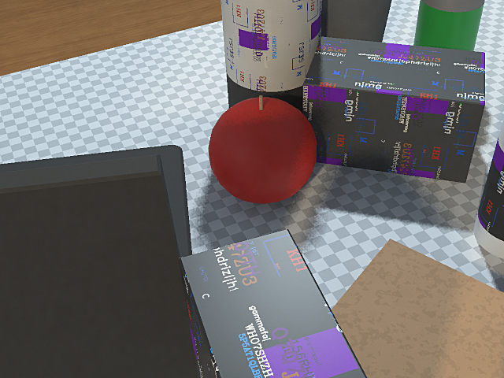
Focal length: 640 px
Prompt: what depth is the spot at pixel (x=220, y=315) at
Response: 19.0 cm

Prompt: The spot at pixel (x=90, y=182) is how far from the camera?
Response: 19.1 cm

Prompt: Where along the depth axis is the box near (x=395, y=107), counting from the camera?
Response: 44.0 cm

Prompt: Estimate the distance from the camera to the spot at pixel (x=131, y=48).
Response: 63.3 cm

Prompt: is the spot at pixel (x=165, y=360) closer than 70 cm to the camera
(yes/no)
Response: yes

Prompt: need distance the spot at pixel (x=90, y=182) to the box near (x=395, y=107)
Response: 29.4 cm

